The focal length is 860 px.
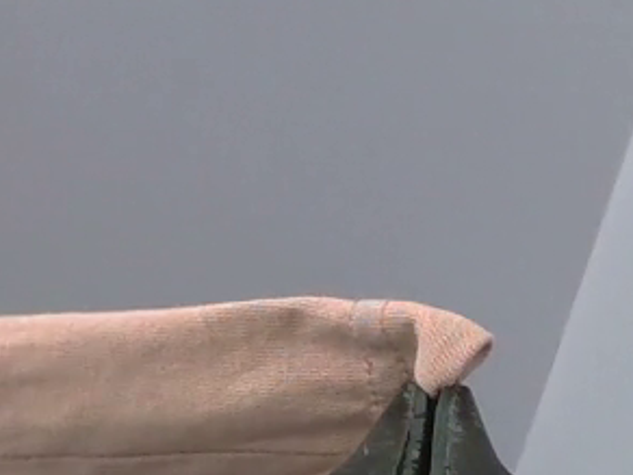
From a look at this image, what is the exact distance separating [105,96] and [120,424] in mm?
507

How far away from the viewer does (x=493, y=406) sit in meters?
0.791

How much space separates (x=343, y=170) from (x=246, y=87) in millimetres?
94

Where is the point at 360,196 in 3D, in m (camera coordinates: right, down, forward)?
(0.036, -0.032, 0.682)

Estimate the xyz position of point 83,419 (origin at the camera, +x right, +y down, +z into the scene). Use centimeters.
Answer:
(-4.5, 3.6, 17.6)

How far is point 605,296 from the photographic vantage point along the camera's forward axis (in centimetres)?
65.5

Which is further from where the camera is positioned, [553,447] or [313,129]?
[553,447]

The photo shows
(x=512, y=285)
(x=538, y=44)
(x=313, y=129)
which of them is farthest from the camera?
(x=512, y=285)

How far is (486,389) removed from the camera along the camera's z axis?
77.9cm

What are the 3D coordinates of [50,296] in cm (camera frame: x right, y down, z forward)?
(-21.2, 4.9, 73.7)

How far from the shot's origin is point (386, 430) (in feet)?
0.382

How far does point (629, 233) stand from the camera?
62.5 cm

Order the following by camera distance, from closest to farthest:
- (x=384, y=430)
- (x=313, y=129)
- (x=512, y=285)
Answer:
(x=384, y=430)
(x=313, y=129)
(x=512, y=285)

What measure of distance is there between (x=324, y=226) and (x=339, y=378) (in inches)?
21.25

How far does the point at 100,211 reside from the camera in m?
0.695

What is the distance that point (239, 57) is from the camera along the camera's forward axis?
0.632 meters

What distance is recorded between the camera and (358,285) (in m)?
0.724

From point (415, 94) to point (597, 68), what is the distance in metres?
0.137

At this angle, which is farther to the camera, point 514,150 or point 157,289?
point 157,289

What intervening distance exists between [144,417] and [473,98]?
50.9 cm

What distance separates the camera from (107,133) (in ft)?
2.174

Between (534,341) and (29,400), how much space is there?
2.054 feet

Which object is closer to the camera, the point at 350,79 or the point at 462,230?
the point at 350,79
